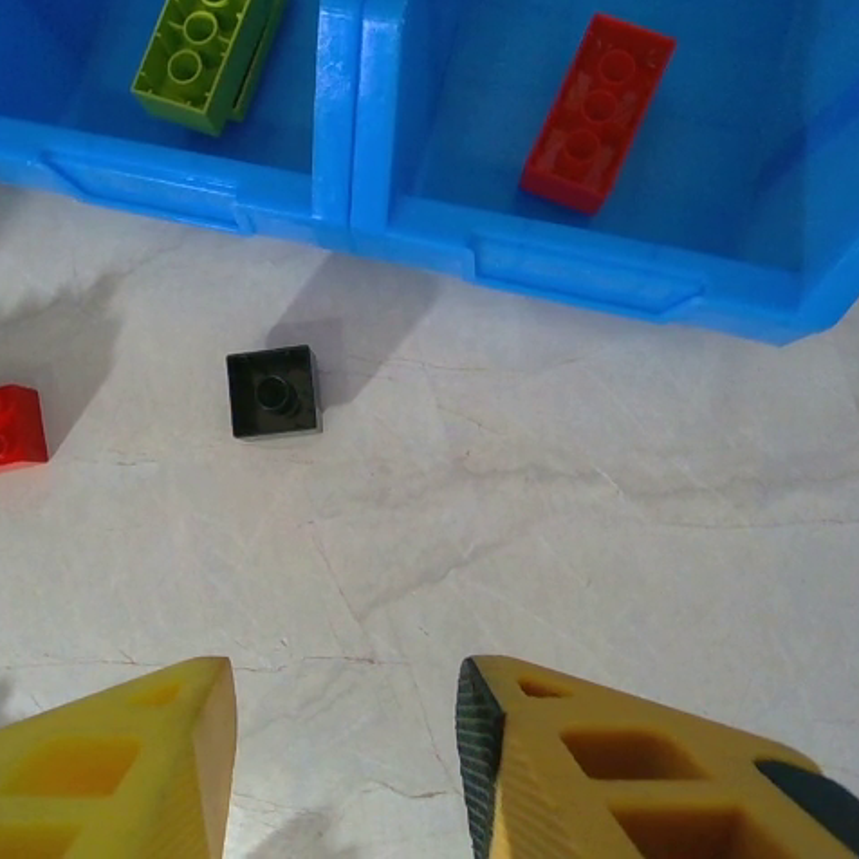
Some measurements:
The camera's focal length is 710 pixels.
**Question:** If the long red brick at pixel 598,110 were pushed directly away from the centre of the photo, which way would it move in the image, left or right?
**Answer:** right

**Question:** If the long red brick at pixel 598,110 were pulled directly toward the lime brick at pixel 206,47, would it move to the right or left in the image?
**Answer:** left

**Question:** If the robot collected items in top-down order as shown in the photo, which of the square black brick at pixel 273,390 or the lime brick at pixel 206,47 would be collected earlier?
**Answer:** the lime brick

